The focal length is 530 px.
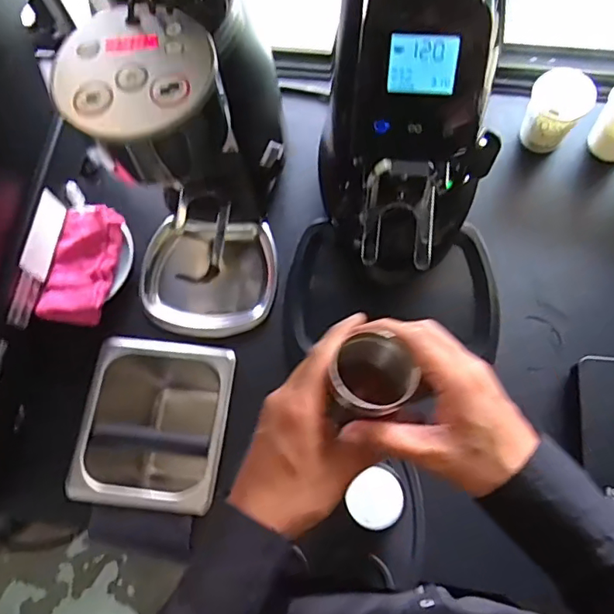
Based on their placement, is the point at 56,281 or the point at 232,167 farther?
the point at 56,281

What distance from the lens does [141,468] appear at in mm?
716

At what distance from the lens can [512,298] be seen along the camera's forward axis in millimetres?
615

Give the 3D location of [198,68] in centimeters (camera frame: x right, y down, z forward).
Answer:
(-7.9, -17.4, 39.0)

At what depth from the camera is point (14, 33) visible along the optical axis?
21.49 inches

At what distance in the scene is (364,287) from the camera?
25.68 inches

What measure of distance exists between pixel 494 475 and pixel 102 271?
1.605 ft

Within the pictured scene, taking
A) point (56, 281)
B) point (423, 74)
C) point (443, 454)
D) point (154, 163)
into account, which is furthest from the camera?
point (56, 281)

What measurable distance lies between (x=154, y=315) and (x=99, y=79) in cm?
29.0

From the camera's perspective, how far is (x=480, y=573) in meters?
0.518

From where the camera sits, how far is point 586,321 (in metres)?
0.667

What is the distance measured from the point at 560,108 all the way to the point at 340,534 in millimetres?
534

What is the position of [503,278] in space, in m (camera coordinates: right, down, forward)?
(0.233, -0.033, 0.624)

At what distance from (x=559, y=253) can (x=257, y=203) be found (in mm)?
396

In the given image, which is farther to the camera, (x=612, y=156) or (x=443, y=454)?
(x=612, y=156)

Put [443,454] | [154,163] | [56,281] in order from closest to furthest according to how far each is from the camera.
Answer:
1. [443,454]
2. [154,163]
3. [56,281]

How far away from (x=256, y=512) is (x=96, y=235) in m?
0.431

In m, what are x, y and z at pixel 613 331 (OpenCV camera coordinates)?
(0.380, 0.030, 0.651)

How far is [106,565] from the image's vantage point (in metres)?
1.411

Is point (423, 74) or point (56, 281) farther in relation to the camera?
point (56, 281)

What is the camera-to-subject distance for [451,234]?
0.629m

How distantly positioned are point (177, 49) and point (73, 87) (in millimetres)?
81

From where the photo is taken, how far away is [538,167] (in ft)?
2.241
